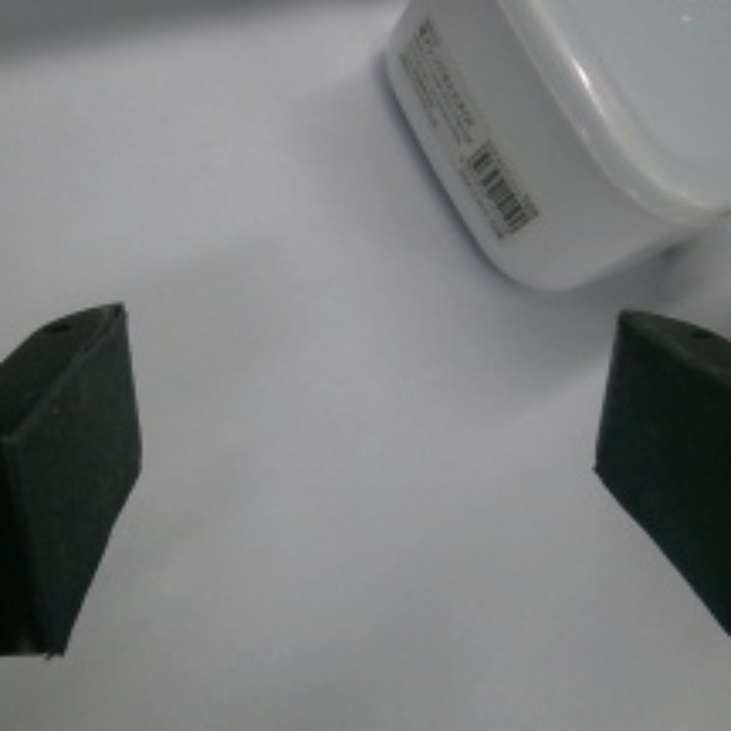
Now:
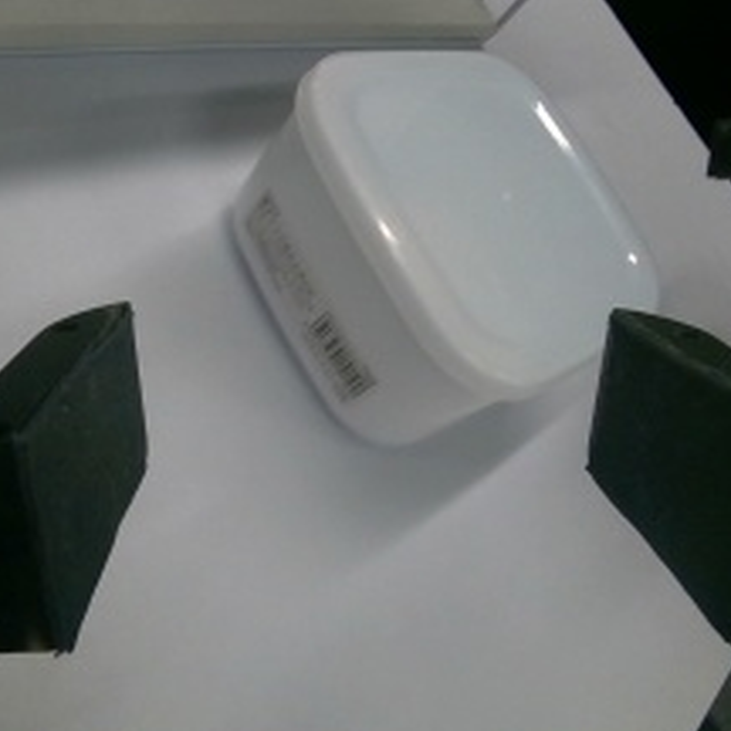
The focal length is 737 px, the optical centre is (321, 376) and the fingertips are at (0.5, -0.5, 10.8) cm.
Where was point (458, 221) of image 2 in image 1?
[634, 36]
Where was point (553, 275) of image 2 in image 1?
out of view
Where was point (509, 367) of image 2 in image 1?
[694, 186]
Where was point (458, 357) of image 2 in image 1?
[639, 176]
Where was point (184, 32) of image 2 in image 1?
out of view
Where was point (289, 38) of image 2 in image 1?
out of view
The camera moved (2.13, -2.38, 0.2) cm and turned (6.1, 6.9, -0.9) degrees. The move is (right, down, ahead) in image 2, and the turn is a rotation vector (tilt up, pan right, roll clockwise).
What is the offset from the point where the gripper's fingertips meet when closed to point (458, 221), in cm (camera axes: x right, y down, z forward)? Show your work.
Match in image 1: (634, 36)
Lens distortion: small
With the camera's turn undone = (634, 36) rotated by (-6.1, -6.9, 0.9) degrees = (528, 143)
Disparity in y = 143 - 221 = -78 px
Pixels from centre = 143 - 376 = -233 px
Depth = (focal length * move down - pixels from centre * move ahead) / disparity = (737 * (-2.38) - (-233) * 0.2) / (-78) = (-1754.06 - (-46.6)) / (-78) = -1707.46 / (-78) = 21.9 cm
Right of the camera = (x - centre x) * depth / focal length = (458 - 321) * 21.9 / 737 = 4.1 cm
Down from the camera = (y - centre y) * depth / focal length = (221 - 376) * 21.9 / 737 = -4.6 cm
From the fingertips = (right, down, depth) - fingertips = (4.1, -4.6, 21.9) - (0.5, -0.5, 10.8) = (3.6, -4.1, 11.1) cm
If I closed now, would that point be between the fingertips? no
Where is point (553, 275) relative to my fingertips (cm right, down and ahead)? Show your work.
Match in image 1: out of view, so can't triangulate
Depth ≈ 22.2 cm
Right of the camera = (x - centre x) * depth / focal length = (553 - 321) * 22.2 / 737 = 7.0 cm
Down from the camera = (y - centre y) * depth / focal length = (275 - 376) * 22.2 / 737 = -3.0 cm
From the fingertips = (right, down, depth) - fingertips = (7.0, -3.0, 22.2) - (0.5, -0.5, 10.8) = (6.5, -2.5, 11.4) cm
If I closed now, would that point be between the fingertips? no
